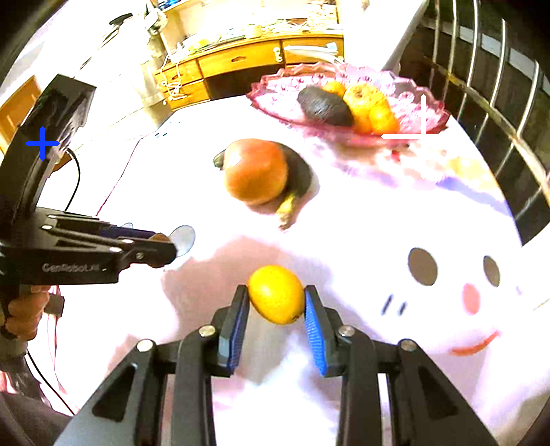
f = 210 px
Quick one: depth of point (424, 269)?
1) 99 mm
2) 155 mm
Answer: 2
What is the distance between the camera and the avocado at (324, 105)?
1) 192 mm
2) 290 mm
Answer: 1
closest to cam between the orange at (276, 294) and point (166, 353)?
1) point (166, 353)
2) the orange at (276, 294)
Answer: 1
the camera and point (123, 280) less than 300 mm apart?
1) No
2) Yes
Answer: 2
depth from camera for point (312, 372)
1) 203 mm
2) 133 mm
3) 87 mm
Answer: 2
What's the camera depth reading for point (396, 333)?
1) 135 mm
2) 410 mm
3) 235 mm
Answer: 1
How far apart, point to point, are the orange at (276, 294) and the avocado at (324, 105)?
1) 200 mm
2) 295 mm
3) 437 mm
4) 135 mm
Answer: 1
